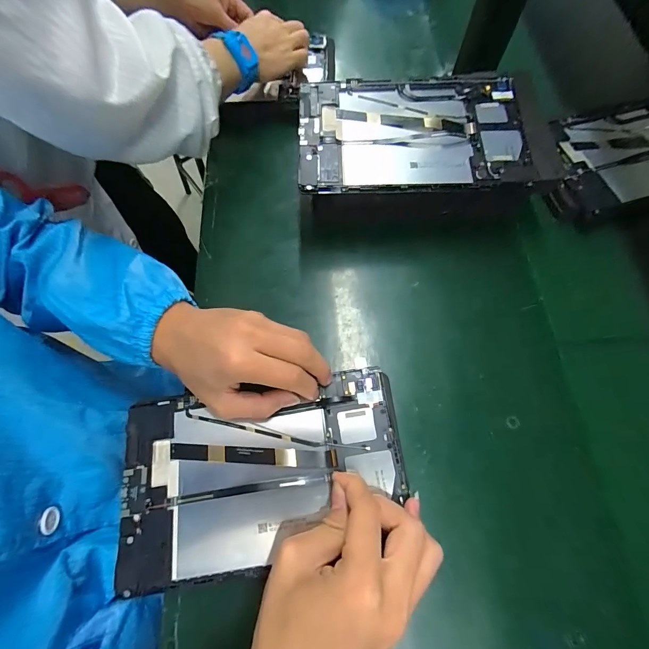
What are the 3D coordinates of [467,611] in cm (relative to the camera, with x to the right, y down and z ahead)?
(11.3, 22.7, 26.3)

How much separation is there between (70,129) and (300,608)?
415 millimetres

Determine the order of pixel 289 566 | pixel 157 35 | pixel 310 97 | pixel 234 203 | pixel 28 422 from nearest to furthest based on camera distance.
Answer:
pixel 289 566
pixel 28 422
pixel 157 35
pixel 310 97
pixel 234 203

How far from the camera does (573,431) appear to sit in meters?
0.321

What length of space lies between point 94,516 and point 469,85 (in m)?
0.597

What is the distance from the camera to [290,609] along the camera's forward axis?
0.200 meters

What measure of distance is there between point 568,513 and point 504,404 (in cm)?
10.1

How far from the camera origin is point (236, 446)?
0.979 feet

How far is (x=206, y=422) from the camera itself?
308 mm

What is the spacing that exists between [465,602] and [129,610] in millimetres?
321

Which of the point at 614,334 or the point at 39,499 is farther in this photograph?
the point at 614,334

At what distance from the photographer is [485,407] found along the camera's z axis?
32.5 centimetres

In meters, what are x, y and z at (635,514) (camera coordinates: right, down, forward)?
(0.272, 0.166, 0.290)

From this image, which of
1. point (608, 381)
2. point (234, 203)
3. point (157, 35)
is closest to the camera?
point (157, 35)

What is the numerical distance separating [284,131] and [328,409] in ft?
1.261

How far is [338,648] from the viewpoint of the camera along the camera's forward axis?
0.611ft

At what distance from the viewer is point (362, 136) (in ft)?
1.163

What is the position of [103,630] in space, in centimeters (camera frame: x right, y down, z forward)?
(-20.9, 29.0, 31.3)

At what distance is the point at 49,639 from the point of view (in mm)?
226

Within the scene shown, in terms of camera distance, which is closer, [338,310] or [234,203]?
[338,310]

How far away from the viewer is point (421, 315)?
0.358 meters

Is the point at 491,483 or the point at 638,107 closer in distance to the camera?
the point at 491,483

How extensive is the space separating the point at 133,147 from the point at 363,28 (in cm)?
49.7
